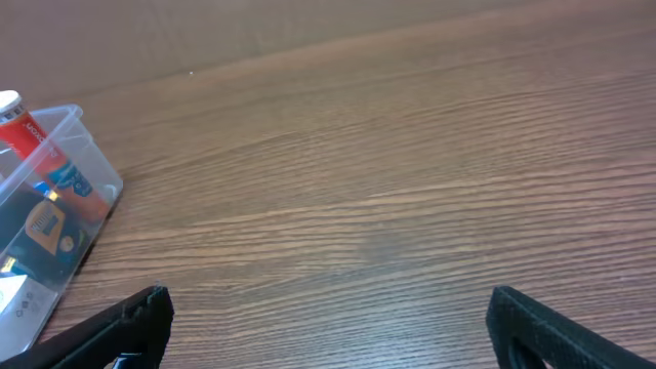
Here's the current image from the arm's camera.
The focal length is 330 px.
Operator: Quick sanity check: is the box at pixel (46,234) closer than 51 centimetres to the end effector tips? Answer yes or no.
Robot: yes
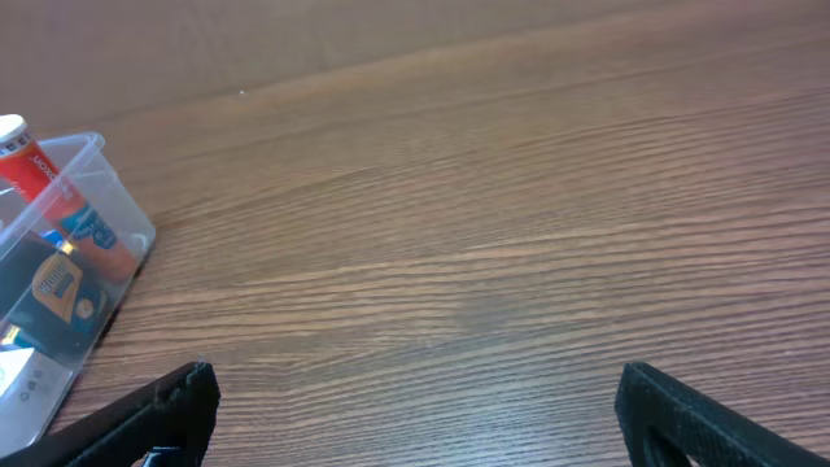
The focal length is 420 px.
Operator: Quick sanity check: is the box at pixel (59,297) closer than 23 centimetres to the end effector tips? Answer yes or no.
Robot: no
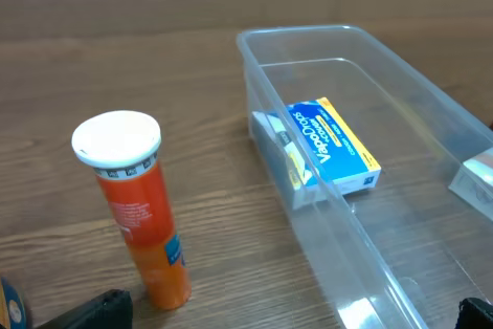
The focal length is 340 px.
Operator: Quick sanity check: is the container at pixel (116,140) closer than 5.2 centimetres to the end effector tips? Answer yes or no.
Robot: no
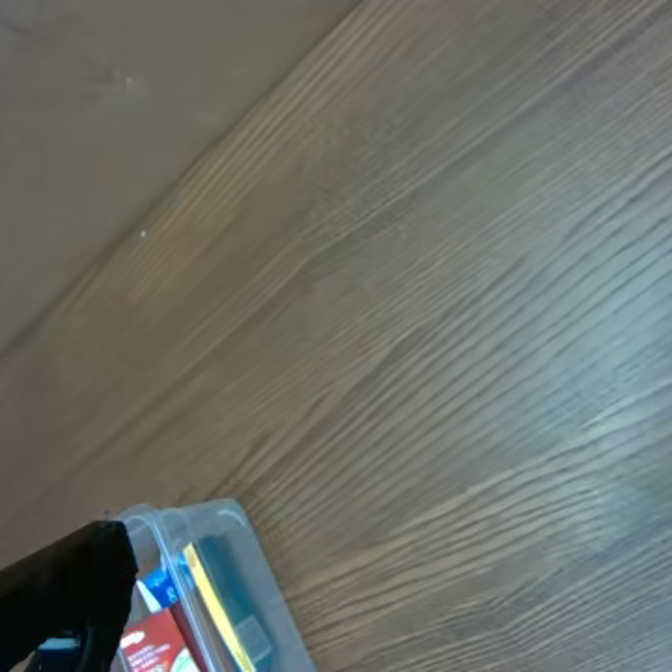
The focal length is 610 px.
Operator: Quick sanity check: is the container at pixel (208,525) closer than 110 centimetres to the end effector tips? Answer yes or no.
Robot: yes
